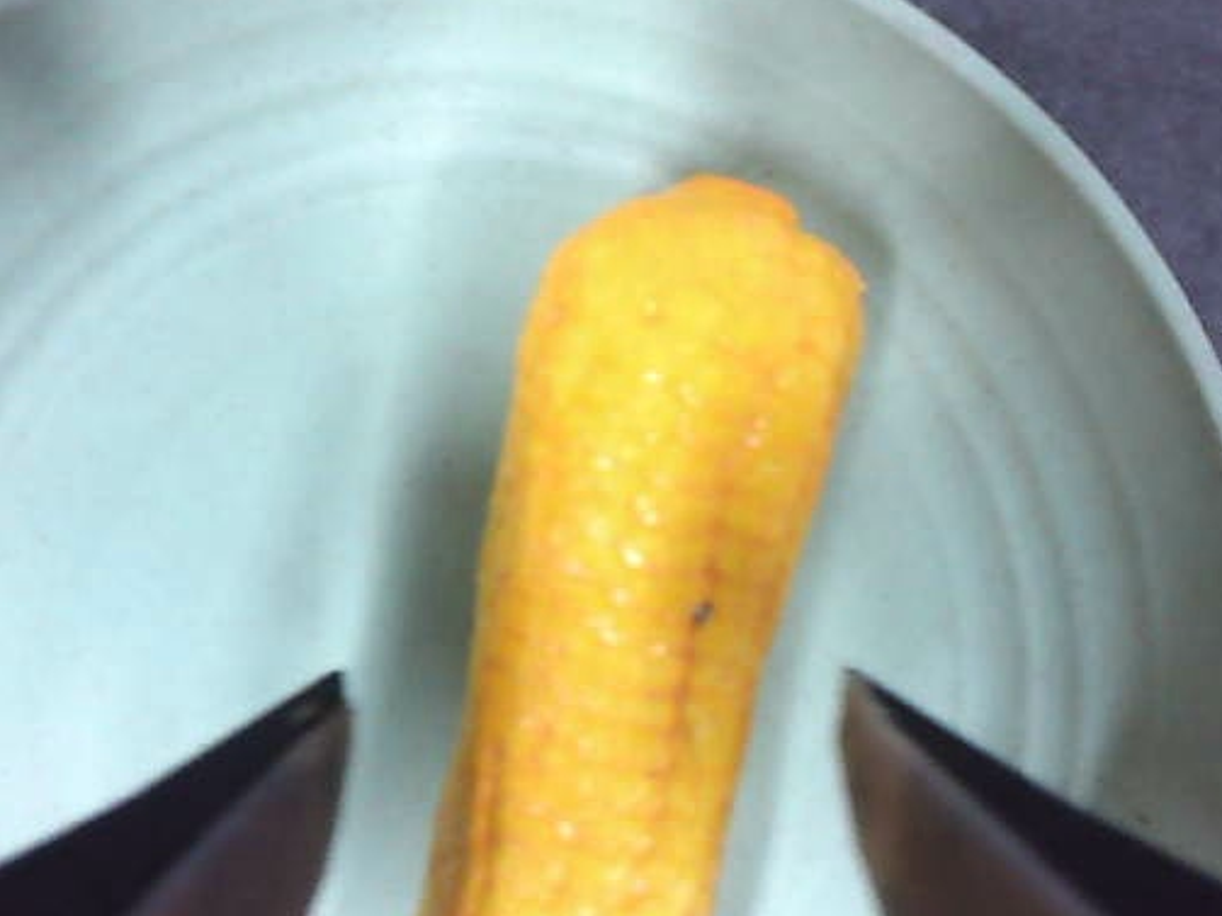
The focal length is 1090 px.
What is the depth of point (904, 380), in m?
0.149
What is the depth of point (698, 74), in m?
0.141
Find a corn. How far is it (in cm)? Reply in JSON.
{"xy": [688, 351], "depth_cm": 11.6}
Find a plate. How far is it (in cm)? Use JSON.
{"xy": [180, 236], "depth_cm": 14.9}
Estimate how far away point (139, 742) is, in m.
0.153
